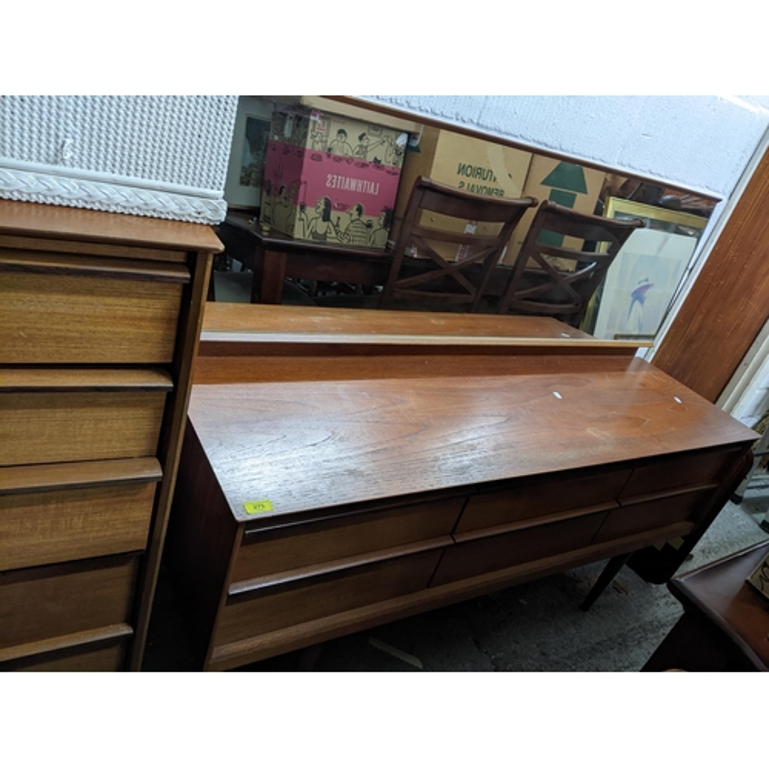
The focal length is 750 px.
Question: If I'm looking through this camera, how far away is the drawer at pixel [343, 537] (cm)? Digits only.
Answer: 140.0

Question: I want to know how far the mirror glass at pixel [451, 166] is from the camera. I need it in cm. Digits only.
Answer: 182.7

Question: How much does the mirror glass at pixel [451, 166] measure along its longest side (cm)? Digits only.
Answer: 114.6

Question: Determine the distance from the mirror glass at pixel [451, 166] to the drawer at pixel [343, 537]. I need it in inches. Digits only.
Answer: 37.6

